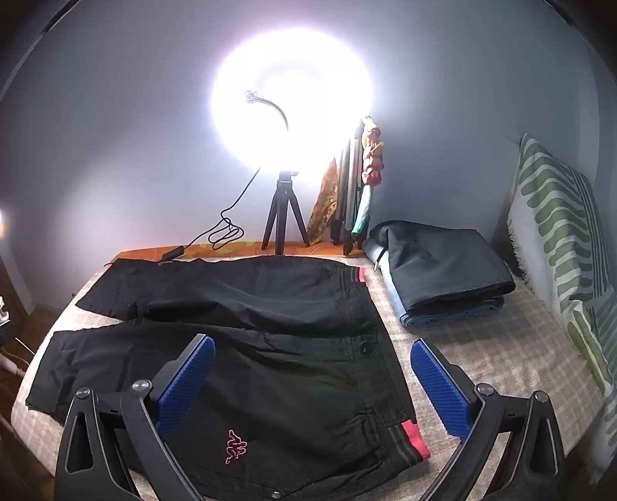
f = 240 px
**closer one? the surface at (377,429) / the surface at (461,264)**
surface at (377,429)

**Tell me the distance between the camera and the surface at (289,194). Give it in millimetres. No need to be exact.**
468

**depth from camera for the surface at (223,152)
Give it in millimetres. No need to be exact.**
461

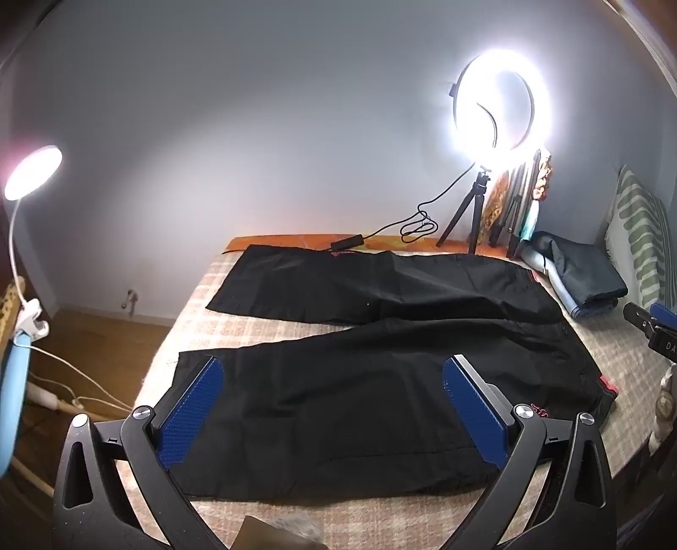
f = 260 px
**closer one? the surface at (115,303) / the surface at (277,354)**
surface at (277,354)

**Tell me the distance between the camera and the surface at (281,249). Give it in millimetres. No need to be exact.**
511

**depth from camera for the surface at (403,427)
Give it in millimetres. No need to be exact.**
222

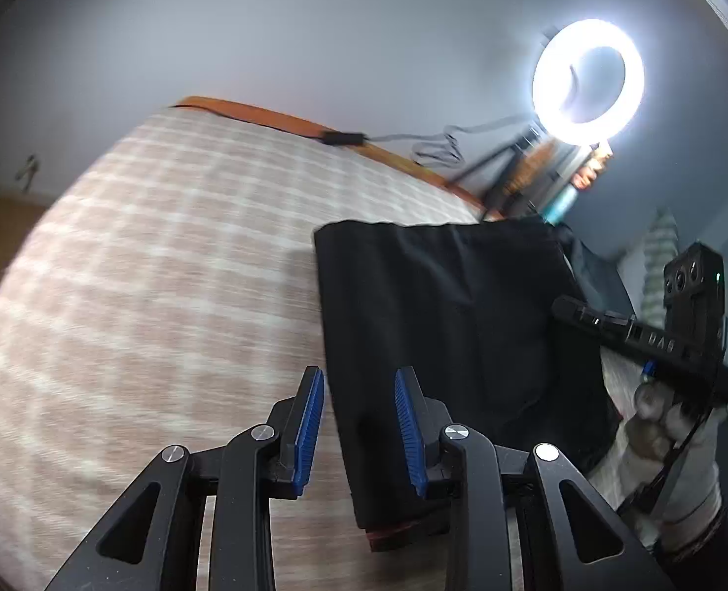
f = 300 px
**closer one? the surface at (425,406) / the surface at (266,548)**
surface at (266,548)

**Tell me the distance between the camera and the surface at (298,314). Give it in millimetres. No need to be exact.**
189

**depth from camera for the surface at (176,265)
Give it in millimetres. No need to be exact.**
167

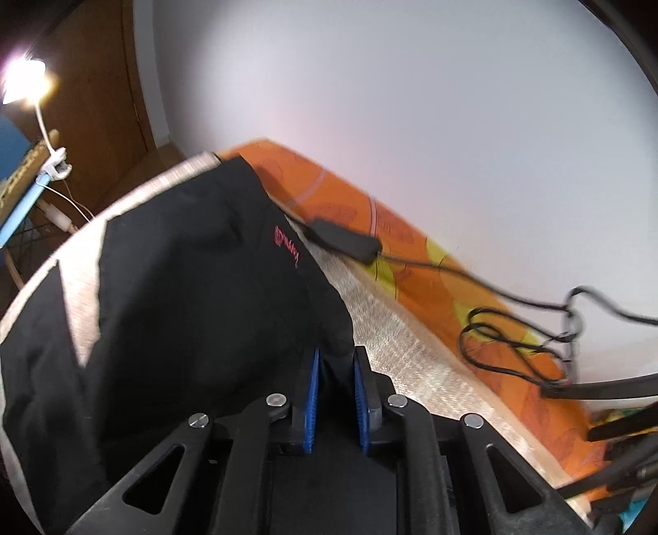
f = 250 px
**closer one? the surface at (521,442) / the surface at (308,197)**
surface at (521,442)

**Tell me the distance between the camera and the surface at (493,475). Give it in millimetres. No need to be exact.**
39

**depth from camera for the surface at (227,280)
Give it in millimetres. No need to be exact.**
167

